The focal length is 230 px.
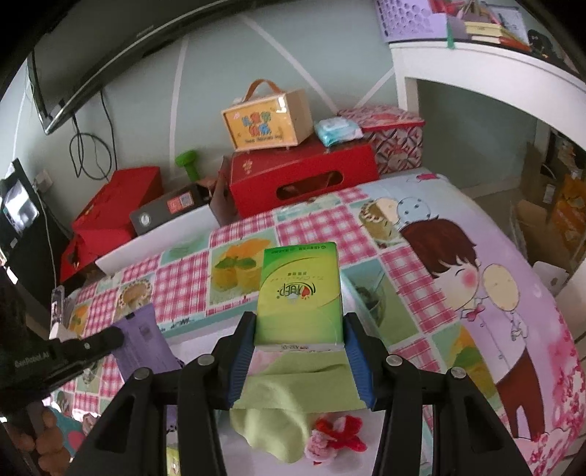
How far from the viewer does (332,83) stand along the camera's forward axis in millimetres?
531

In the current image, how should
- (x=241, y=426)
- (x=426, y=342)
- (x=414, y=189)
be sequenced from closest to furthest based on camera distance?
(x=241, y=426) → (x=426, y=342) → (x=414, y=189)

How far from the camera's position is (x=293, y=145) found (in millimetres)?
524

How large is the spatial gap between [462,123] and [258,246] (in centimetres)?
99.1

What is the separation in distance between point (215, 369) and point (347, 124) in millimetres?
544

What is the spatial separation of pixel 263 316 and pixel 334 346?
41mm

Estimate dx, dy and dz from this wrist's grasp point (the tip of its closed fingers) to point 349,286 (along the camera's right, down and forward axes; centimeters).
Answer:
(5.5, -0.6, 10.6)

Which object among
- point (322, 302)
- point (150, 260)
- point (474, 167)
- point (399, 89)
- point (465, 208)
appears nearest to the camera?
point (322, 302)

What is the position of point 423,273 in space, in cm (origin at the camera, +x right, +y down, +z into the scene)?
(15.7, 1.9, 24.9)

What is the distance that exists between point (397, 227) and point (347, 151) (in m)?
0.243

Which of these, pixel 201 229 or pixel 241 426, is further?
pixel 201 229

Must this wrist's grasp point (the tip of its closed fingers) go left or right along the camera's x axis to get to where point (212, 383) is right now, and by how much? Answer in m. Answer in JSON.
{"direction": "left", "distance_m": 0.033}

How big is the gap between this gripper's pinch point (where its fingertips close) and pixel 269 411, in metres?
0.103

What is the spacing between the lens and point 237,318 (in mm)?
259

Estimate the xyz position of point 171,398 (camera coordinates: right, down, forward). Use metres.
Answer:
(-0.047, 0.053, 0.063)

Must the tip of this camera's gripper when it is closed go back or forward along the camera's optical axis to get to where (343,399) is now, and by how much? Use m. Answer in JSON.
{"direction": "forward", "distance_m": 0.030}

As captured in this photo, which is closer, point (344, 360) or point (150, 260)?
point (344, 360)

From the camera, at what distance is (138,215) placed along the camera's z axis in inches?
16.05

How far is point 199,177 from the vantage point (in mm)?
667

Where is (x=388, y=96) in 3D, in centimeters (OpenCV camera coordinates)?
(30.9, -54.4, 56.9)

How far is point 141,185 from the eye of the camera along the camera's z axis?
1.669 feet

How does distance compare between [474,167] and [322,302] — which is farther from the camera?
[474,167]

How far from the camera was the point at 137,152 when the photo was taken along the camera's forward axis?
0.551 metres

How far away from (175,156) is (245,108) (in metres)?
0.310

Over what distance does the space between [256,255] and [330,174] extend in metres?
0.262

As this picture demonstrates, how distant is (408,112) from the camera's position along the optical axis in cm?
50.3

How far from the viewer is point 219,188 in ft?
1.652
